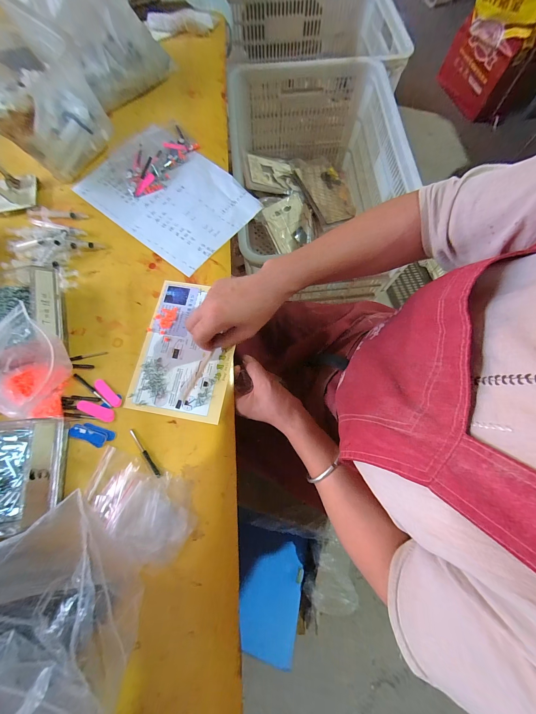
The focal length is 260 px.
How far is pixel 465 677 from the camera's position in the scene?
0.613 feet

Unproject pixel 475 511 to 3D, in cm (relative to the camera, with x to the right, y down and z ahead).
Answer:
(13.0, 9.8, 16.5)

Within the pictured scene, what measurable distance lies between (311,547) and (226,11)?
1.40 metres

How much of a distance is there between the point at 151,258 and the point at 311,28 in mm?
1258

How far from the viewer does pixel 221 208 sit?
0.47 metres

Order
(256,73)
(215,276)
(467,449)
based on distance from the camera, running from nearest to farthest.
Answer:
(467,449), (215,276), (256,73)

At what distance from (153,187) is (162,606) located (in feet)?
2.06

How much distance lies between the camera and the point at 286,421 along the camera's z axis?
0.37 meters

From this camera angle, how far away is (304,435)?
0.36 m

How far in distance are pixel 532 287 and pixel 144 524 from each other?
45.1 centimetres

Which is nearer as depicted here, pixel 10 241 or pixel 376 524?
pixel 376 524

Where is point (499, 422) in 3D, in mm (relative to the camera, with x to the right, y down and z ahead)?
(157, 45, 179)

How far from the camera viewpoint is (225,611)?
31.2cm

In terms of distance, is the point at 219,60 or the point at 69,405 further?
the point at 219,60

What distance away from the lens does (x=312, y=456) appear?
35.9 cm

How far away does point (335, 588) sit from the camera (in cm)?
64.5

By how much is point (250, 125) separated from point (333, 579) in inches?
52.40

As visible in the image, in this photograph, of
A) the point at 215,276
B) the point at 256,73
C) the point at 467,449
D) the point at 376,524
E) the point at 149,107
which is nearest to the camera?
the point at 467,449

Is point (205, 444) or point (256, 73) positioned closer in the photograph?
point (205, 444)

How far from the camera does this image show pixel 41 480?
0.29 meters

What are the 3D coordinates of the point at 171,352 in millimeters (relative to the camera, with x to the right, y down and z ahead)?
(-144, -6, 393)

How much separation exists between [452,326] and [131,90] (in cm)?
73.7

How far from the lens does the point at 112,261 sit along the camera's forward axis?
44.2 centimetres
